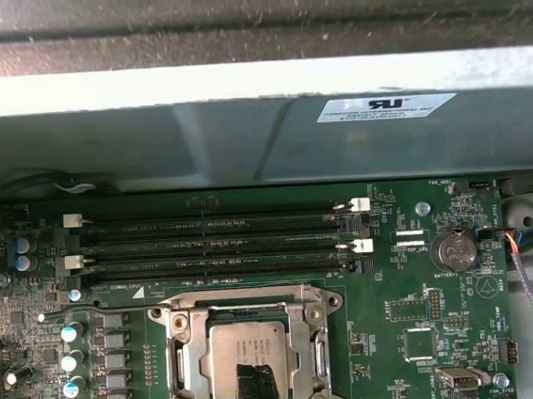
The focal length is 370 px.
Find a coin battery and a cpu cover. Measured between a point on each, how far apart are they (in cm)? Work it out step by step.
Coin battery: pixel (451, 250), depth: about 19.4 cm
Cpu cover: pixel (193, 363), depth: about 18.9 cm
Offset across the image: about 14.7 cm
Depth offset = 19.4 - 18.9 = 0.5 cm
Total distance = sqrt(offset across the image^2 + depth offset^2) = sqrt(14.7^2 + 0.5^2) = 14.7 cm
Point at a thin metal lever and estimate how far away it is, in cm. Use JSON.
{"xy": [121, 309], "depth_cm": 17.5}
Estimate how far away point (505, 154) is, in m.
0.16
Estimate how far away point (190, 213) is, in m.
0.20
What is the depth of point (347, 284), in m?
0.20
